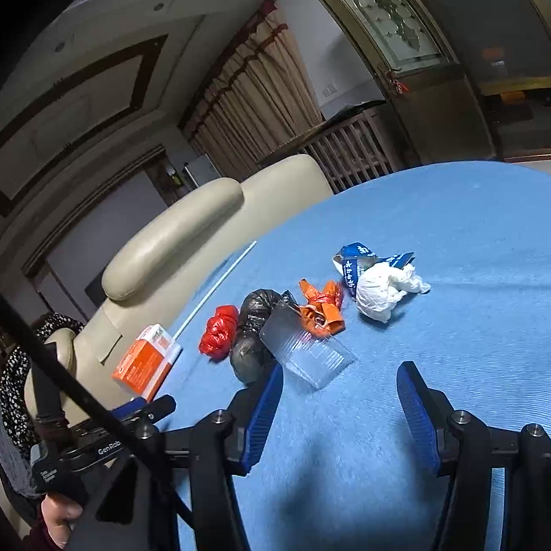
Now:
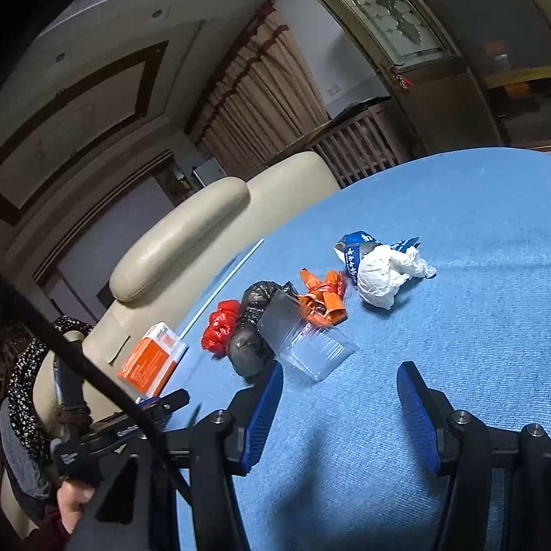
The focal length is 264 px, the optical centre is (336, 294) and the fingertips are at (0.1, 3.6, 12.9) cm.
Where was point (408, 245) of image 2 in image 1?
[404, 260]
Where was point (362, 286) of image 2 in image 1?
[361, 300]
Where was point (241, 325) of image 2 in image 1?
[243, 333]
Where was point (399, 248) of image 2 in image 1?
[395, 263]
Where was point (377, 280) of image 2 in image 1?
[376, 296]
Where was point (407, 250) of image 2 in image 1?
[405, 267]
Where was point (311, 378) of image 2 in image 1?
[312, 385]
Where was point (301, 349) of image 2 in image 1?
[301, 358]
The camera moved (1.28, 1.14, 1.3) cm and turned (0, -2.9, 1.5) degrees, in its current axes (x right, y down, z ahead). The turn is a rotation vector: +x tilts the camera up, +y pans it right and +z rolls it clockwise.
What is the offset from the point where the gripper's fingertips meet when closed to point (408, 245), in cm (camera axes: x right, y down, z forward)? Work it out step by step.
In image 1: (404, 260)
Lens distortion: small
Without the rotation = (404, 260) rotated by (0, 2.9, -1.5) degrees = (418, 258)
Parallax in y = 258 - 245 = 13 px
Pixels from centre = 258 - 294 = -36 px
Depth = (focal length × move down - pixels from centre × move ahead) / parallax = (264 × 1.14 - (-36) × 1.3) / 13 = (300.96 - (-46.8)) / 13 = 347.76 / 13 = 26.8 cm
Right of the camera ≈ 7.6 cm
Down from the camera ≈ -5.2 cm
Offset = (right, down, depth) - fingertips = (7.6, -5.2, 26.8) - (0.1, 3.6, 12.9) = (7.5, -8.8, 13.9) cm
Would closing now pinch that exact spot? no
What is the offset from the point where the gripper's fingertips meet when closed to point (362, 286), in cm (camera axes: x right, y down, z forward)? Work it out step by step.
In image 1: (361, 300)
Lens distortion: small
Without the rotation = (361, 300) rotated by (0, 2.9, -1.5) degrees = (375, 299)
Parallax in x = 375 - 362 = 13 px
Pixels from centre = 375 - 336 = 39 px
Depth = (focal length × move right - pixels from centre × move ahead) / parallax = (264 × 1.28 - 39 × 1.3) / 13 = (337.92 - 50.7) / 13 = 287.22 / 13 = 22.1 cm
Right of the camera = (x - centre x) × depth / focal length = (362 - 336) × 22.1 / 264 = 2.2 cm
Down from the camera = (y - centre y) × depth / focal length = (286 - 294) × 22.1 / 264 = -0.7 cm
Offset = (right, down, depth) - fingertips = (2.2, -0.7, 22.1) - (0.1, 3.6, 12.9) = (2.1, -4.3, 9.2) cm
Would closing now pinch that exact spot? no
